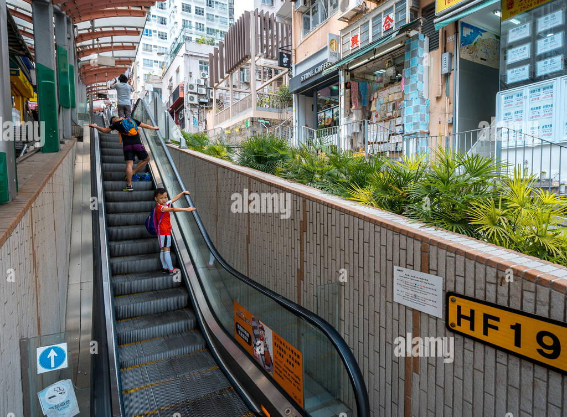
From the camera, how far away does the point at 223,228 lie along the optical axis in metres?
6.52

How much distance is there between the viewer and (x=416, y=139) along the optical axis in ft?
24.6

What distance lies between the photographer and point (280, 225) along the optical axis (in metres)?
4.74

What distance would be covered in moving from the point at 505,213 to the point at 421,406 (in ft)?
5.29

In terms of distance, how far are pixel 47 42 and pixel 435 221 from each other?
9.02m

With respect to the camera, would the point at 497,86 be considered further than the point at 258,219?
Yes

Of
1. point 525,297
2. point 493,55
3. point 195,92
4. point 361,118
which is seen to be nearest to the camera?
point 525,297

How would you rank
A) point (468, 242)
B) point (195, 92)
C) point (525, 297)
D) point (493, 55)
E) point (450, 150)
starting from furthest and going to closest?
1. point (195, 92)
2. point (493, 55)
3. point (450, 150)
4. point (468, 242)
5. point (525, 297)

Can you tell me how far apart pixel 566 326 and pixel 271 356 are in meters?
2.54

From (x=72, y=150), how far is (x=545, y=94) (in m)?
9.55

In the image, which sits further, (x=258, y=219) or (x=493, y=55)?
(x=493, y=55)

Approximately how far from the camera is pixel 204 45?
108 feet

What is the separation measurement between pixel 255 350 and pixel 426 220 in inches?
89.5

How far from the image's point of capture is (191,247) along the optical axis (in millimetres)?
5669

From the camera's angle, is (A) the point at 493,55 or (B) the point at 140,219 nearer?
(B) the point at 140,219

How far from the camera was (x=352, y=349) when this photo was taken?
3438 millimetres

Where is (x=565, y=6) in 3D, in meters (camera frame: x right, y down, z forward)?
(4.69, -3.35, 6.52)

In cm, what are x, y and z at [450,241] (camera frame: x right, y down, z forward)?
(120, 25, 267)

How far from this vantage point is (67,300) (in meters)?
4.99

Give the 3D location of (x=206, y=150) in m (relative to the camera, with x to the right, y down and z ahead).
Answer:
(-1.82, -1.34, 8.37)

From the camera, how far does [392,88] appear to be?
10.6 m

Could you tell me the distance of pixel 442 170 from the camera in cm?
342

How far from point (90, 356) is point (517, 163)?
633 cm
